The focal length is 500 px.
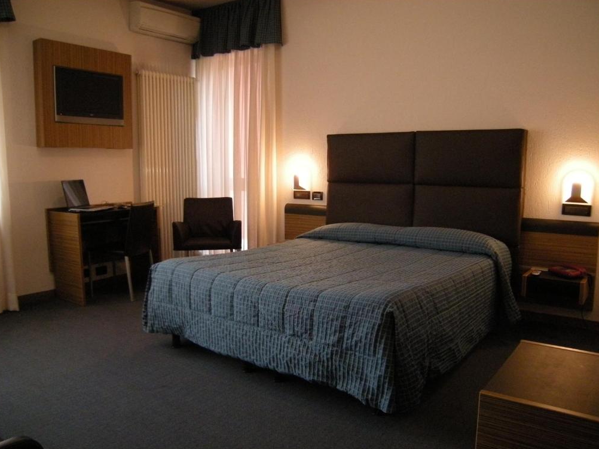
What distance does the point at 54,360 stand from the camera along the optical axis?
3.01 metres

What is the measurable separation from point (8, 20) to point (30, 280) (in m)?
2.10

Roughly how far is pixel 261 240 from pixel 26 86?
2.48 m

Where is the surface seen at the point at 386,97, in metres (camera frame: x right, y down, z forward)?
(0.75, -1.10, 4.34)

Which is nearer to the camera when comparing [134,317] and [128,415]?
[128,415]

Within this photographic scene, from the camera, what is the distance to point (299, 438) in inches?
85.0

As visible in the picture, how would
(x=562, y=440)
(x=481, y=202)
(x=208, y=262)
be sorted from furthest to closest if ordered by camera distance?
(x=481, y=202)
(x=208, y=262)
(x=562, y=440)

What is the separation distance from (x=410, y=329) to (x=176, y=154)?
150 inches

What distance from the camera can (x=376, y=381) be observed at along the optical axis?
2211mm

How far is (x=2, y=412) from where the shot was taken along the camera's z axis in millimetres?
2395

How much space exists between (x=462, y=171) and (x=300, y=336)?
2.11 metres

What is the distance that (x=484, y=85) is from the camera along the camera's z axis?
386 cm

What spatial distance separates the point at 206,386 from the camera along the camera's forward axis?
2.65m

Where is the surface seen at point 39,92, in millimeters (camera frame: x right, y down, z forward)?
(-2156, -1096, 4150)

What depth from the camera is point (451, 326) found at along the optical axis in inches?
105

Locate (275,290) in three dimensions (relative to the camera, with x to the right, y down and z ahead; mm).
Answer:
(-125, 340, 2580)

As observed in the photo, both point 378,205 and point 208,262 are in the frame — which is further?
point 378,205

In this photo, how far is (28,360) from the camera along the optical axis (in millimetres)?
3014

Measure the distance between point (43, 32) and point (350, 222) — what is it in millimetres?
3074

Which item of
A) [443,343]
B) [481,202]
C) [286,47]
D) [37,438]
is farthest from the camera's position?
[286,47]

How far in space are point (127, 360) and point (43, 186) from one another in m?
2.10

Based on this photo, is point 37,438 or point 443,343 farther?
point 443,343

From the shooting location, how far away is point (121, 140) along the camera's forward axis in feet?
15.6
